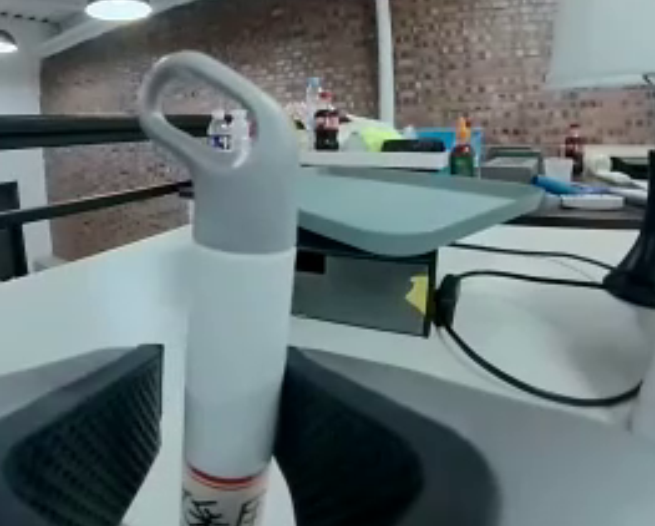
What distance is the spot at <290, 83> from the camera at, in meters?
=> Around 3.08 m.
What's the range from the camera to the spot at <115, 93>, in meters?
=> About 3.91 m.
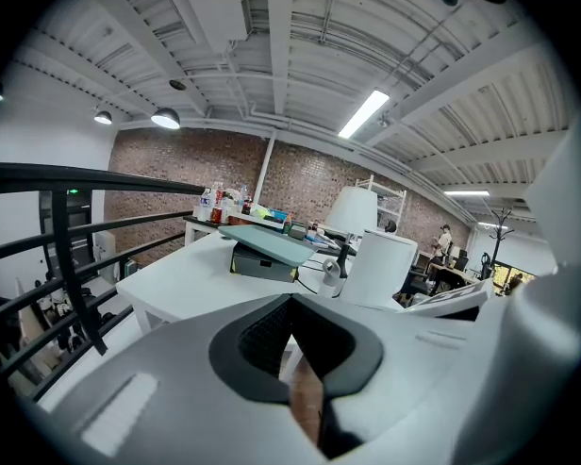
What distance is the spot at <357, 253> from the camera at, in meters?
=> Around 0.37 m.
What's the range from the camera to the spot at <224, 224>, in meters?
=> About 0.98 m.
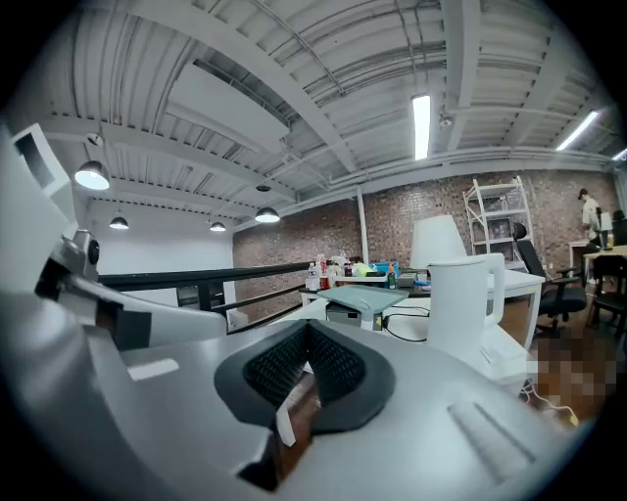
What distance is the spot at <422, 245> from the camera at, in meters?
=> Around 0.43 m.
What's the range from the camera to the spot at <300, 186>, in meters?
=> About 3.91 m.
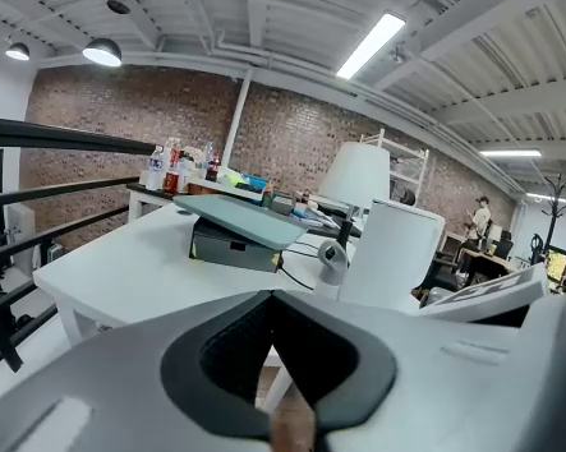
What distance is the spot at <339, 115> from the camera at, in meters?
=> Around 2.95 m.
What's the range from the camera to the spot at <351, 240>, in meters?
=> About 0.90 m.
